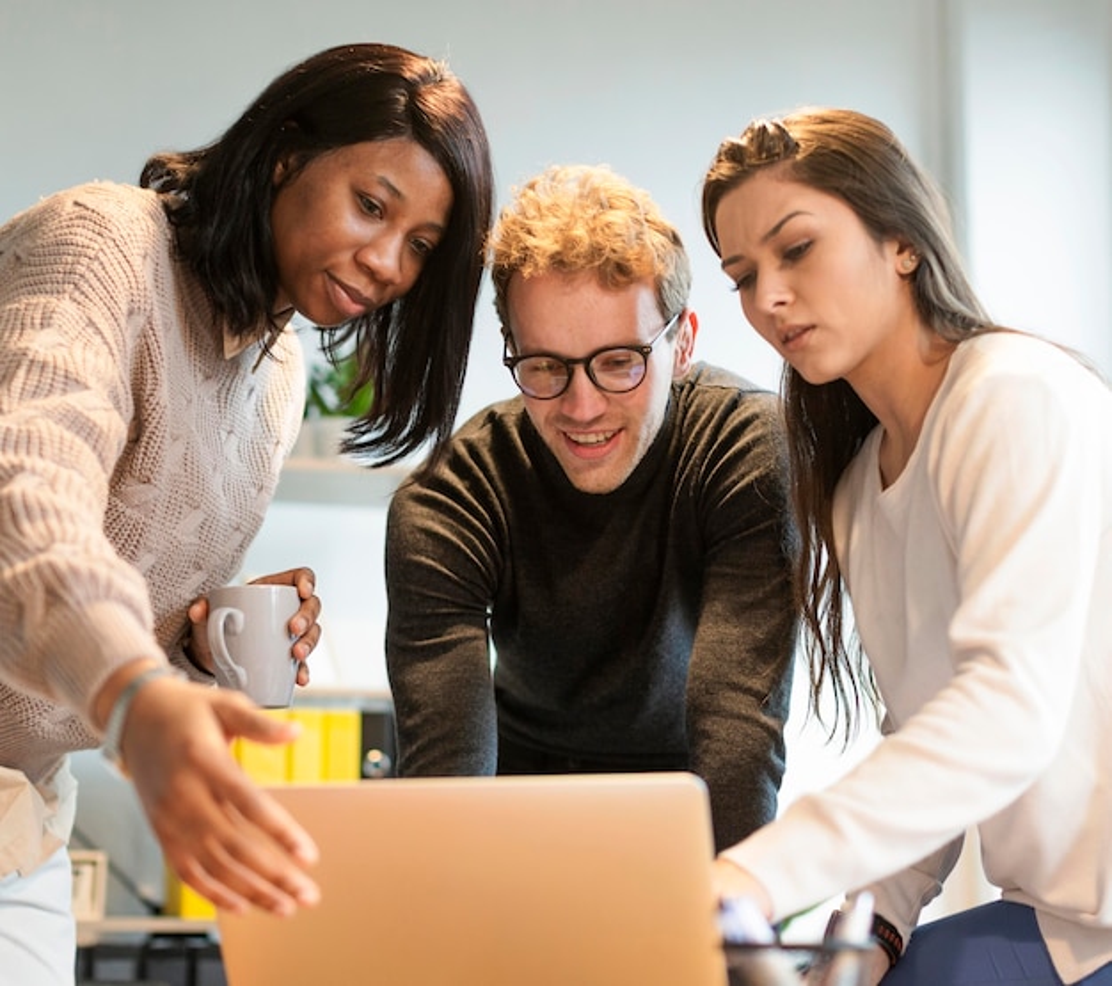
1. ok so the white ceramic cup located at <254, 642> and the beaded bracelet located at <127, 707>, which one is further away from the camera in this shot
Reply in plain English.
Probably the white ceramic cup.
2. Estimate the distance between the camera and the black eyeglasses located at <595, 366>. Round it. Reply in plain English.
2.1 m, roughly.
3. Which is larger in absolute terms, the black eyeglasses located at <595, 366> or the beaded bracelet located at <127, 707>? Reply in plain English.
The black eyeglasses are bigger.
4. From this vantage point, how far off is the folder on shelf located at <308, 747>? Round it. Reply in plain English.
It's 3.2 m away.
